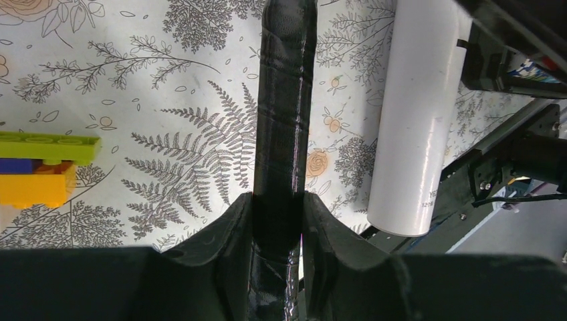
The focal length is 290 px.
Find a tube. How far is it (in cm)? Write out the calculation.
Position in the image: (432, 23)
Opposite edges: (382, 111), (450, 121)
Apparent span = √((450 - 382)² + (121 - 111)²) = 69 px
Actual span ≈ 6.2 cm
Depth = focal length · actual span / apparent span = 290 · 6.2 / 69 = 26.1 cm
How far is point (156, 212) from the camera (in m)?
0.240
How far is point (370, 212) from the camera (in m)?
0.315
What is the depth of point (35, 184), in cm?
17.4
